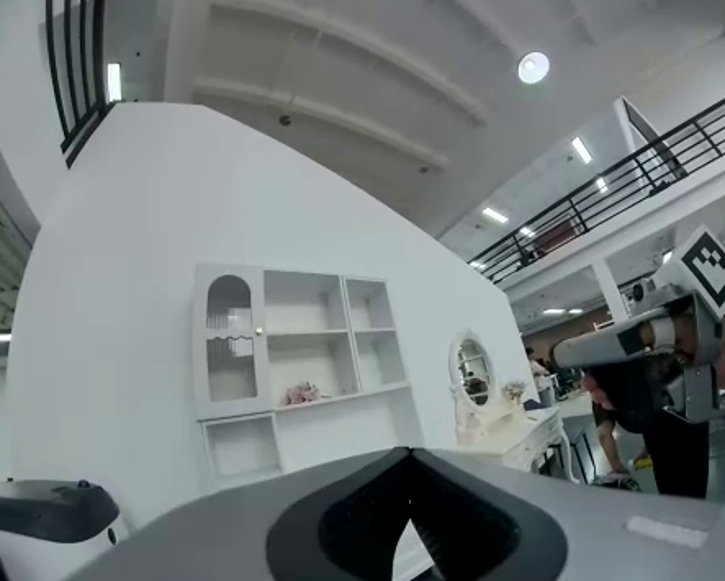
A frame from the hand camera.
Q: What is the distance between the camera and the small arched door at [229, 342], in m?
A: Close to 0.925 meters.
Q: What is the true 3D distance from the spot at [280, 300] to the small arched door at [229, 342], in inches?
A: Roughly 17.8 inches.
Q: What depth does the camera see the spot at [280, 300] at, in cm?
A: About 134.7 centimeters.
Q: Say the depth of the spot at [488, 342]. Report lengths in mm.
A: Roughly 2015 millimeters from the viewpoint.
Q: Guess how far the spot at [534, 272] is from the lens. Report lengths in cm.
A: 370.5 centimeters.
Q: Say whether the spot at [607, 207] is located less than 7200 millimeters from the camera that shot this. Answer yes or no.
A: yes
